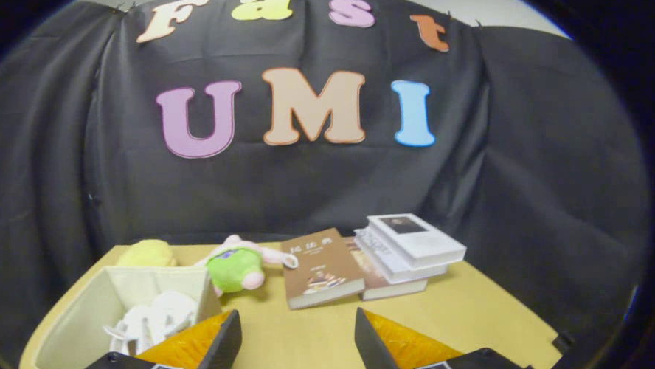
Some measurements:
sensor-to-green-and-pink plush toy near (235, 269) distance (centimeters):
42
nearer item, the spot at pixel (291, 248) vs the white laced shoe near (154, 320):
white laced shoe near (154, 320)
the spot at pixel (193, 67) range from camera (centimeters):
67
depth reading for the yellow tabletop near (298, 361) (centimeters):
29
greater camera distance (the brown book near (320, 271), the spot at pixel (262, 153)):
spot at pixel (262, 153)
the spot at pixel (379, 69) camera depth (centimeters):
81
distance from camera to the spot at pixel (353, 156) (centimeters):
88
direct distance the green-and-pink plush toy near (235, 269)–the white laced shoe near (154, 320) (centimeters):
21
